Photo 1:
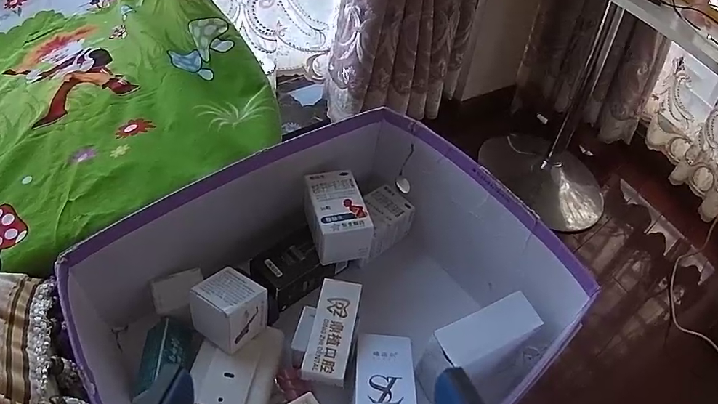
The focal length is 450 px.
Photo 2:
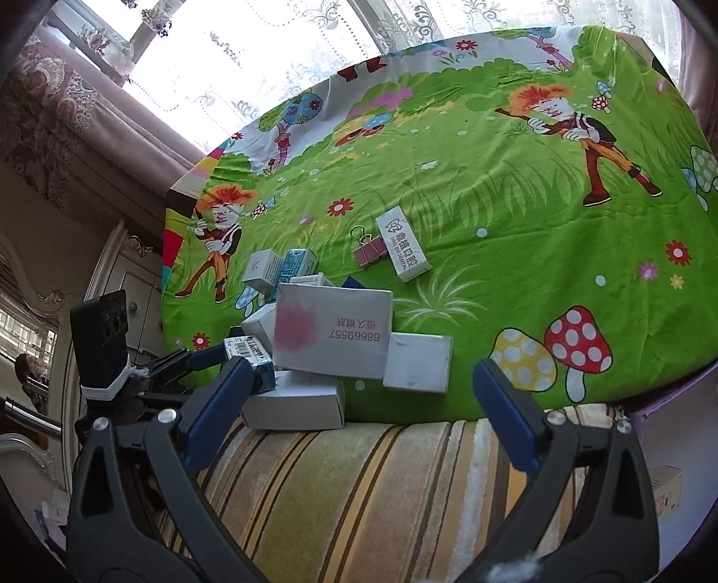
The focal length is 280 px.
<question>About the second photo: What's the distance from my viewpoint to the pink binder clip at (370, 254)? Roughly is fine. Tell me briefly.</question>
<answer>Somewhere near 28 centimeters.</answer>
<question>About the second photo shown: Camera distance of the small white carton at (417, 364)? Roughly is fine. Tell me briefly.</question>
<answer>Close to 18 centimeters.</answer>
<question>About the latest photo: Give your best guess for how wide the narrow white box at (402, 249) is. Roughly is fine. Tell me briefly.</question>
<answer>The narrow white box at (402, 249): about 3 centimeters.</answer>
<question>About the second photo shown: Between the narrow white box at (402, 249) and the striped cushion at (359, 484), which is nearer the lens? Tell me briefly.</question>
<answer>The striped cushion is nearer.</answer>
